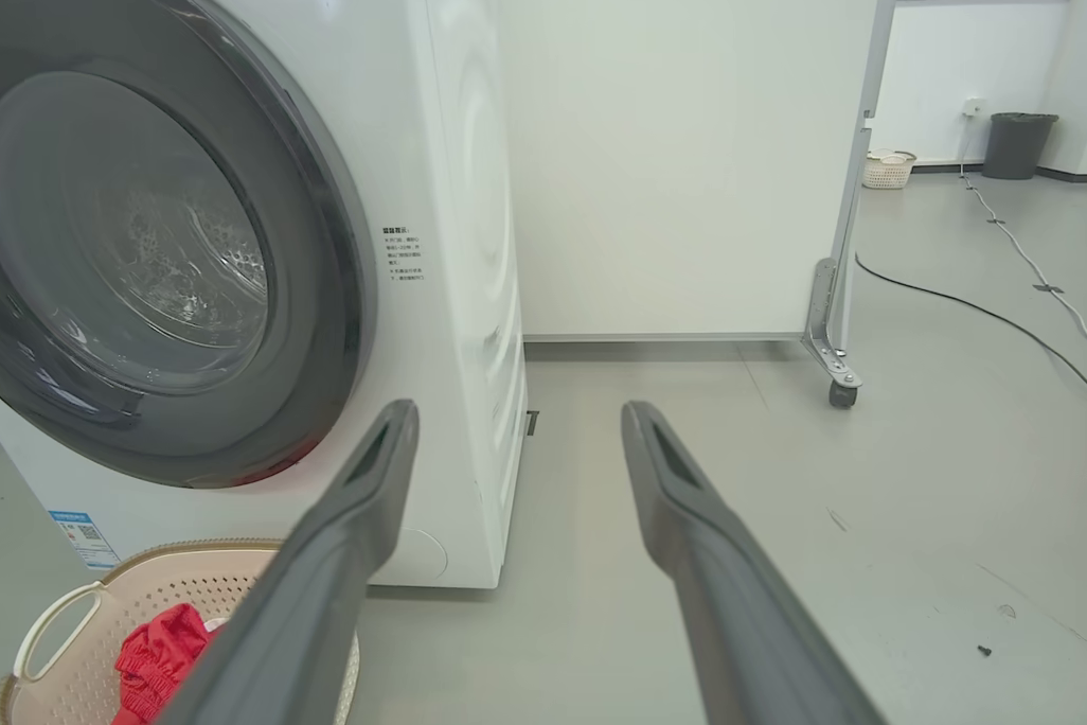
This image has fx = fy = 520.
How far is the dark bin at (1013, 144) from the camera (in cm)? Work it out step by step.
True span: about 25.6 cm
Edges: (988, 140), (1042, 149)
Span in pixels = sqrt((1042 - 988)^2 + (149 - 140)^2) = 55 px
Distance = focal length * true span / span in pixels = 520 * 25.6 / 55 = 242.0 cm
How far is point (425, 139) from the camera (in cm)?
41.4
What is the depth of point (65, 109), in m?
0.414
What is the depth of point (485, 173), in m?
0.646
